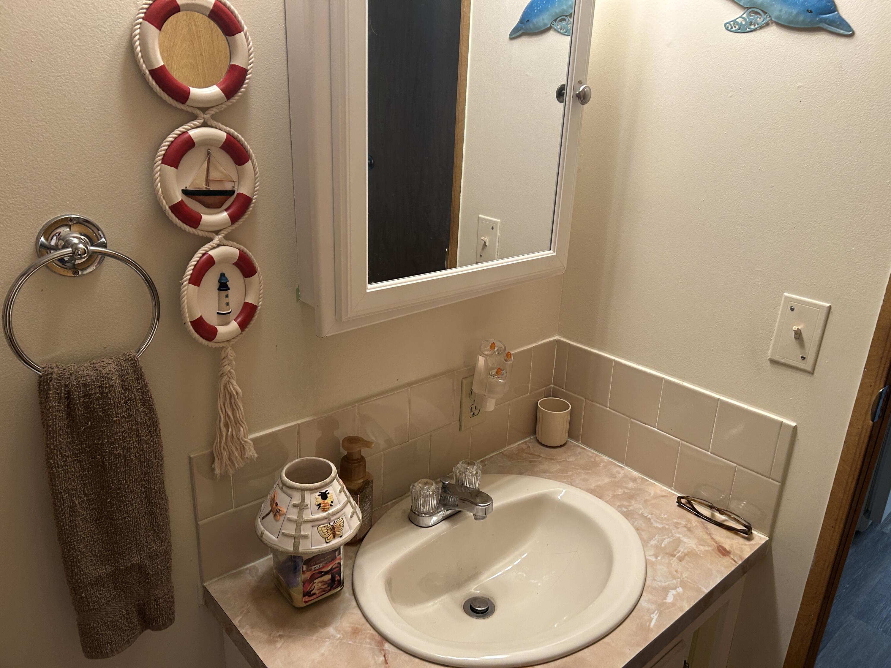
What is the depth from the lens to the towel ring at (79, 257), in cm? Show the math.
Edges: (42, 227), (42, 371)
True size across the line of sight ≈ 16.0 cm
Apparent size = 371 − 227 = 144 px
Focal length ≈ 670 px
Depth = focal length × true size / apparent size = 670 × 16.0 / 144 = 74.4 cm
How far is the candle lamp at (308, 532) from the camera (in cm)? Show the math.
Edges: (302, 457), (302, 607)
True size across the line of sight ≈ 21.7 cm
Apparent size = 607 − 457 = 150 px
Depth = focal length × true size / apparent size = 670 × 21.7 / 150 = 96.9 cm
